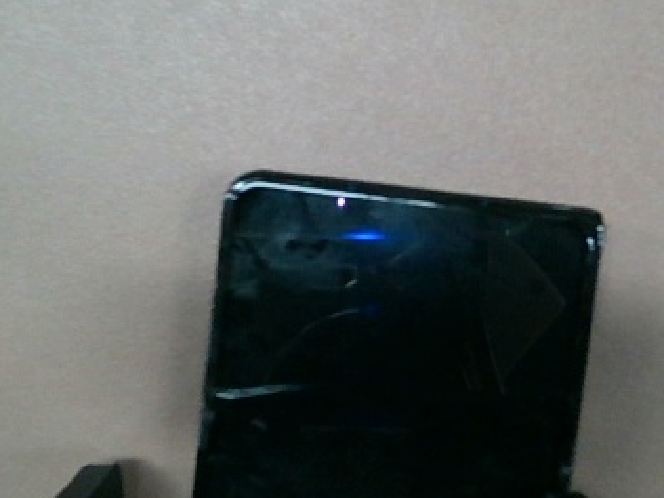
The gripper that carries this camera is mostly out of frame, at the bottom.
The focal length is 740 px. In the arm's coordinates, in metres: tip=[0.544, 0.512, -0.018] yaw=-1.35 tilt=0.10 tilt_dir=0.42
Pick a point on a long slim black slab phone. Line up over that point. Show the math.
Long slim black slab phone: pixel (392, 426)
Going straight down, the gripper lands at: (347, 487)
Error right in the picture ≈ 0.011 m
Error up in the picture ≈ 0.022 m
Picture right, in the arm's axes = (cos(yaw), sin(yaw)) = (cos(-1.35), sin(-1.35)) = (0.219, -0.976)
Picture up, in the arm's axes = (-sin(yaw), cos(yaw)) = (0.976, 0.219)
Move = error right × picture right + error up × picture up = 0.011 × (0.219, -0.976) + 0.022 × (0.976, 0.219) = (0.024, -0.006) m
New position = tip + move = (0.544, 0.512) + (0.024, -0.006) = (0.568, 0.506) m
Length of the move = √(0.024² + (-0.006)²) = 0.025 m
Lined up before moving (within 0.02 m)? 0.025 ≥ 0.02, so no
